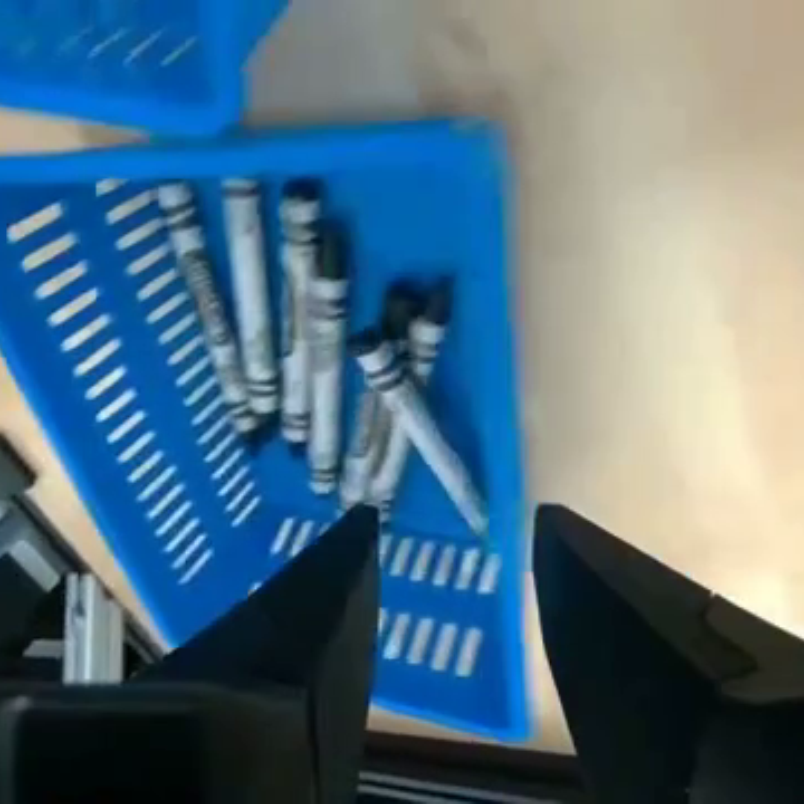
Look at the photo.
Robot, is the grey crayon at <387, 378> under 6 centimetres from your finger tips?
no
